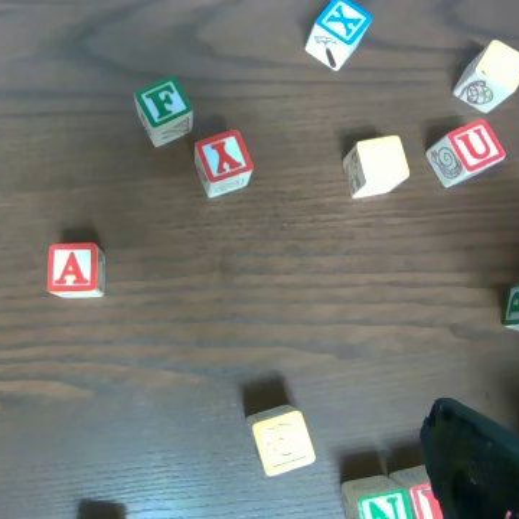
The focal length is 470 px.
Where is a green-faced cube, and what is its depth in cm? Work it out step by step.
Pixel: (163, 103)
Edges: (153, 85), (177, 137)
Apparent span = sqrt((177 - 153)^2 + (137 - 85)^2) = 57 px
Physical span ≈ 3.8 cm
Depth = focal length * physical span / apparent span = 470 * 3.8 / 57 = 31.3 cm
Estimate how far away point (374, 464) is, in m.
0.296
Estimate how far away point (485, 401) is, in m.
0.304
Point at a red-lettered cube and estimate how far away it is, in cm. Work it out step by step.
Pixel: (77, 276)
Edges: (48, 271), (104, 271)
Apparent span = 104 - 48 = 56 px
Physical span ≈ 3.4 cm
Depth = focal length * physical span / apparent span = 470 * 3.4 / 56 = 28.5 cm
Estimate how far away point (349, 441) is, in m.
0.298
